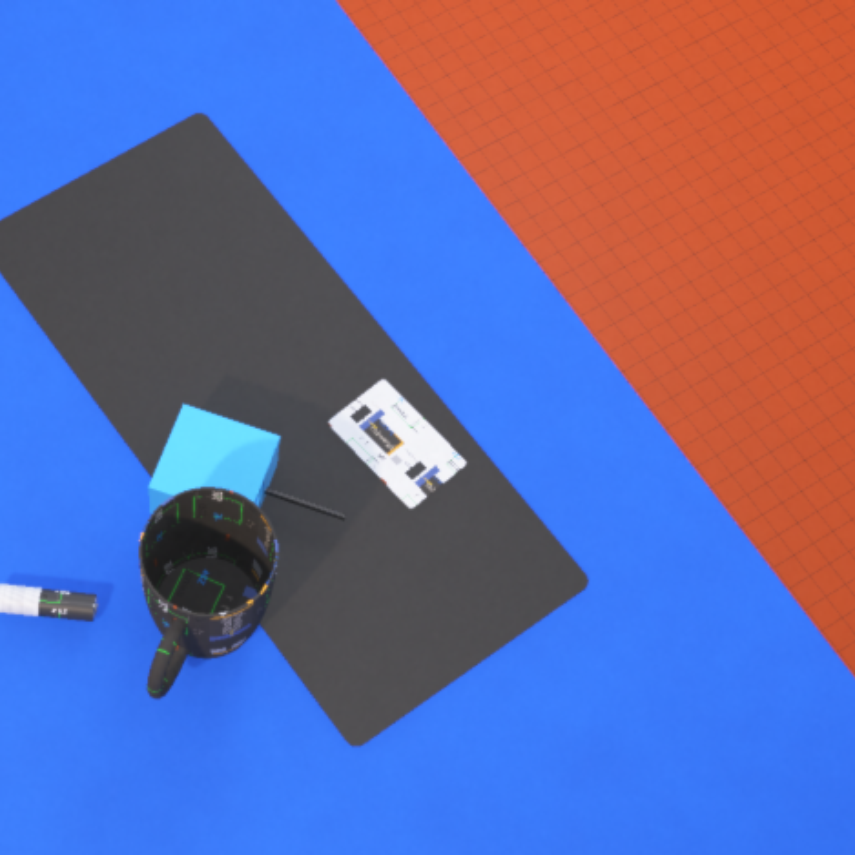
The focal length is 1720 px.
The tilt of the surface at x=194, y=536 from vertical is 6°.
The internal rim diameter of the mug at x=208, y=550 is 0.08 meters.
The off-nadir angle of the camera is 27°.
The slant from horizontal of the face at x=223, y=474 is 0°.
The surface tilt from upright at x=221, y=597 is 90°.
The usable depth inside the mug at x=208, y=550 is 0.10 meters.
